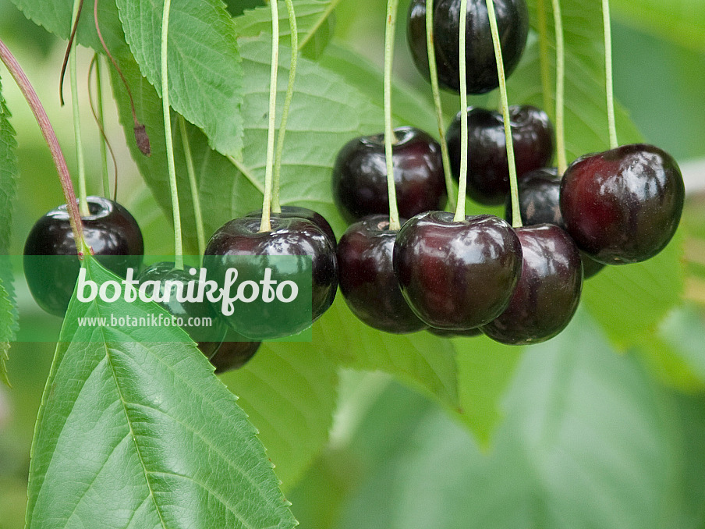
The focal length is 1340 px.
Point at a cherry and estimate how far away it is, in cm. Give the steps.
Pixel: (285, 266)
Opposite edges: (228, 221), (314, 319)
Span in the image = sqrt((314 - 228)^2 + (319 - 221)^2) = 130 px
Real span: about 2.6 cm
Depth = focal length * real span / span in the image = 1340 * 2.6 / 130 = 26.8 cm
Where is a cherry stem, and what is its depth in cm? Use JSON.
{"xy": [462, 47], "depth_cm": 27.1}
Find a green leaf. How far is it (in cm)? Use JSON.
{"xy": [187, 32], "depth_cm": 28.5}
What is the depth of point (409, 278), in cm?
25.7
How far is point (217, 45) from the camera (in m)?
0.28
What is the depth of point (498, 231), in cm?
25.6
